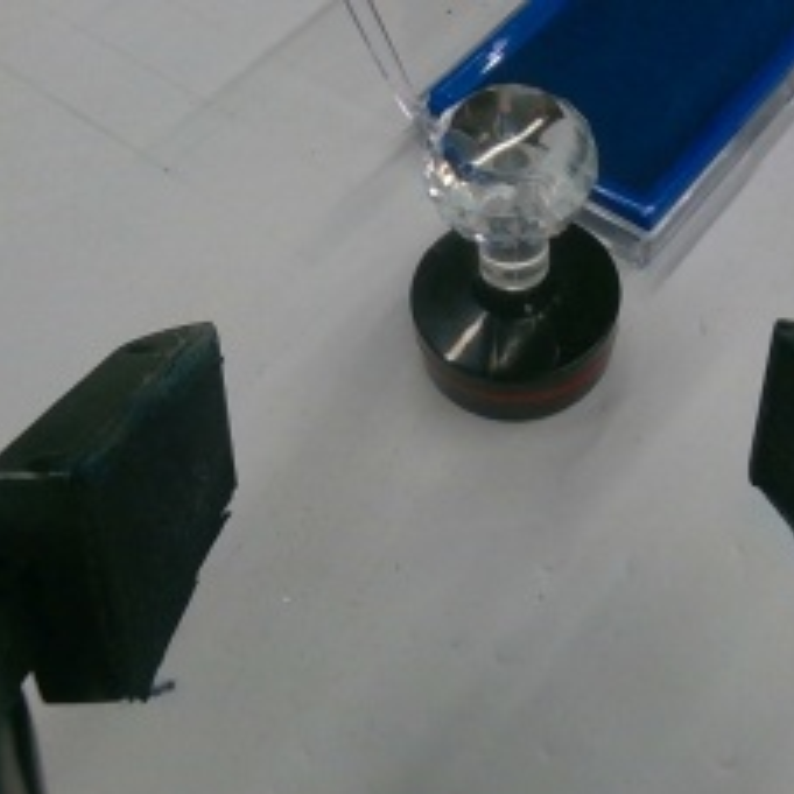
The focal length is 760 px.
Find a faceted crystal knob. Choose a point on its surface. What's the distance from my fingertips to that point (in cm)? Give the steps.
Where the fingertips would meet: at (489, 387), depth ≈ 10.8 cm
Faceted crystal knob: at (512, 152), depth ≈ 14.4 cm
Ahead = object depth - fingertip depth = 14.4 - 10.8 = 3.6 cm
Right of the fingertips ≈ 0.6 cm
Down from the fingertips ≈ -4.6 cm
Distance = √(ahead² + right² + down²) = √(3.6² + 0.6² + (-4.6)²) = 5.9 cm
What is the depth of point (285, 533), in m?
0.190
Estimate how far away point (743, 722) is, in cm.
16.2
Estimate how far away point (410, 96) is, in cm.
25.5
